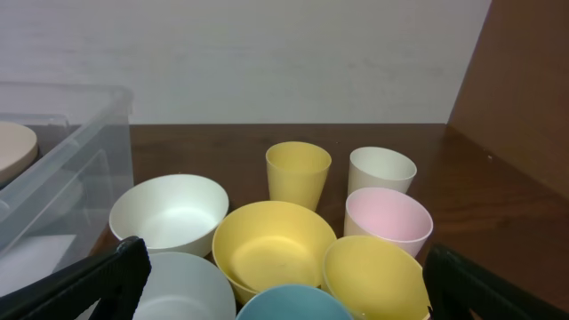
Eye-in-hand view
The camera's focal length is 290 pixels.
camera-to-yellow bowl at (273,236) distance	33.4 centimetres.
L/R of the yellow bowl at (273,236) w.r.t. gripper	Left.
TCP correction for the light blue cup at (291,301)	Right: 0.6 centimetres, down: 9.7 centimetres.
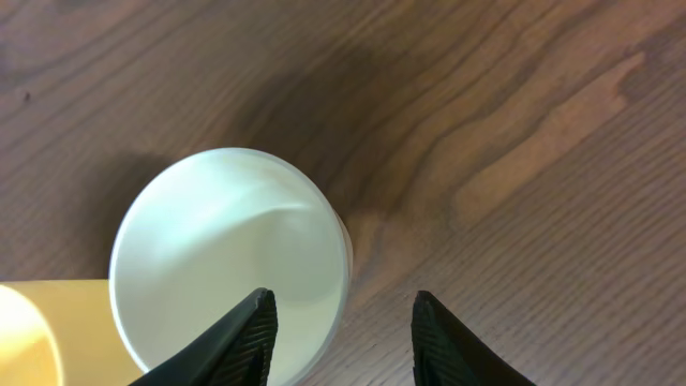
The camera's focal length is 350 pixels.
camera-to-yellow plastic cup distance	11.3 centimetres.
L/R of the yellow plastic cup w.r.t. gripper	Left.
